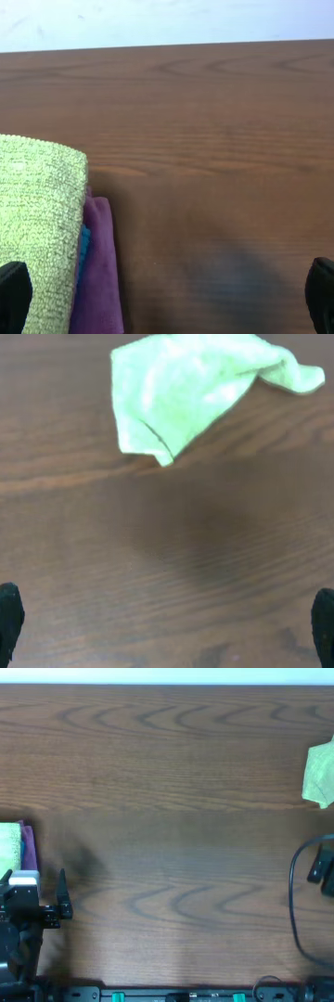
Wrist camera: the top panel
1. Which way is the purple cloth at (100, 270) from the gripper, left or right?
Left.
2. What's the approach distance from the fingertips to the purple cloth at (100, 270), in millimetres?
About 96 millimetres.
